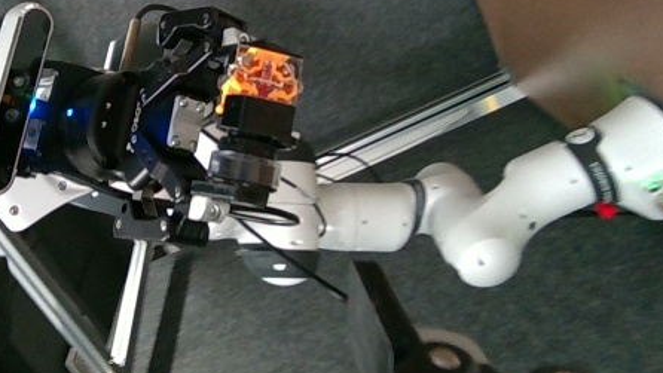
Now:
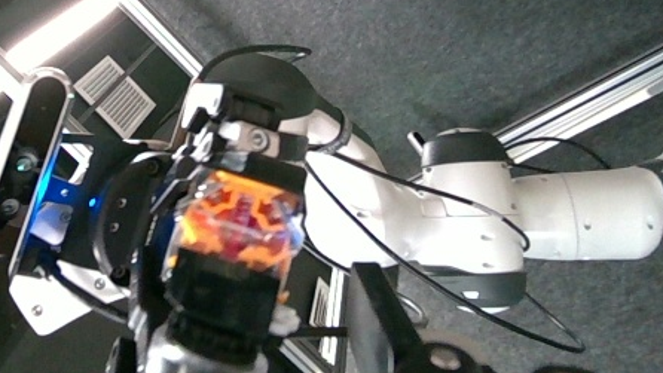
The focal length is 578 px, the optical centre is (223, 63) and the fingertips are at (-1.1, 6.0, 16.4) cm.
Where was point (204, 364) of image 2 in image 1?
[250, 157]
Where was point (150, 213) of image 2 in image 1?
[138, 109]
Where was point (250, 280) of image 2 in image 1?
[276, 108]
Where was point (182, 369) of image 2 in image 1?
[236, 161]
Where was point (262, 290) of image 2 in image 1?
[283, 114]
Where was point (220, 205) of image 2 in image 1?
[253, 68]
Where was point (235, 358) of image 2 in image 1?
[267, 154]
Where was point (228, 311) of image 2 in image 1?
[264, 127]
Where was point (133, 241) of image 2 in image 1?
[119, 133]
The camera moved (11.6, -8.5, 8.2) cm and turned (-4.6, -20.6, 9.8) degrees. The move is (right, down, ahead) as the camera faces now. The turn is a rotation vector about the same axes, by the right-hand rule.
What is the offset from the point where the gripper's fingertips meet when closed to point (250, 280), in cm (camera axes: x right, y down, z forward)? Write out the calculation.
In image 1: (276, 108)
Lens distortion: small
Without the rotation = (276, 108) rotated by (4.6, 20.6, -9.8) degrees = (505, 34)
Parallax in x = 505 - 250 = 255 px
Pixels from centre = 505 - 223 = 282 px
Depth = (focal length * move right - pixels from centre * move ahead) / parallax = (578 * 11.6 - 282 * 8.2) / 255 = (6704.8 - 2312.4) / 255 = 4392.4 / 255 = 17.2 cm
Right of the camera = (x - centre x) * depth / focal length = (250 - 223) * 17.2 / 578 = 0.8 cm
Down from the camera = (y - centre y) * depth / focal length = (280 - 63) * 17.2 / 578 = 6.5 cm
From the fingertips = (right, down, depth) - fingertips = (0.8, 6.5, 17.2) - (-1.1, 6.0, 16.4) = (1.9, 0.5, 0.8) cm
Would closing now pinch that exact spot? maybe
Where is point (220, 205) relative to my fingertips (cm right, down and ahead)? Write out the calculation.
In image 1: (253, 68)
Lens distortion: small
Without the rotation = (253, 68) rotated by (4.6, 20.6, -9.8) degrees = (471, -5)
Parallax in x = 471 - 220 = 251 px
Pixels from centre = 471 - 223 = 248 px
Depth = (focal length * move right - pixels from centre * move ahead) / parallax = (578 * 11.6 - 248 * 8.2) / 251 = (6704.8 - 2033.6) / 251 = 4671.2 / 251 = 18.6 cm
Right of the camera = (x - centre x) * depth / focal length = (220 - 223) * 18.6 / 578 = -0.1 cm
Down from the camera = (y - centre y) * depth / focal length = (205 - 63) * 18.6 / 578 = 4.6 cm
From the fingertips = (right, down, depth) - fingertips = (-0.1, 4.6, 18.6) - (-1.1, 6.0, 16.4) = (1.0, -1.4, 2.2) cm
Would closing now pinch that exact spot? no
